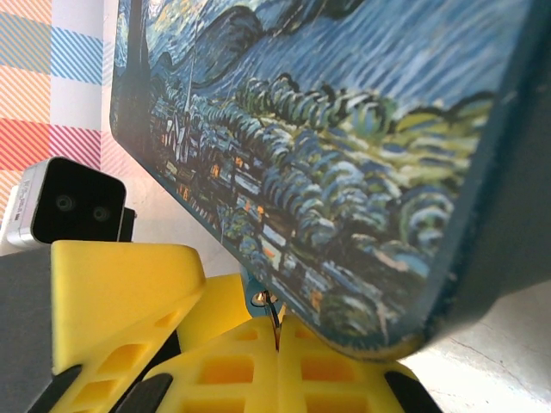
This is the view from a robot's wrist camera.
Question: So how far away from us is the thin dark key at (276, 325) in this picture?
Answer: Approximately 0.084 meters

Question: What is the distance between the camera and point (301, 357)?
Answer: Approximately 0.069 meters

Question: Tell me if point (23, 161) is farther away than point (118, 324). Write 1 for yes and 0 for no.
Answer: 1

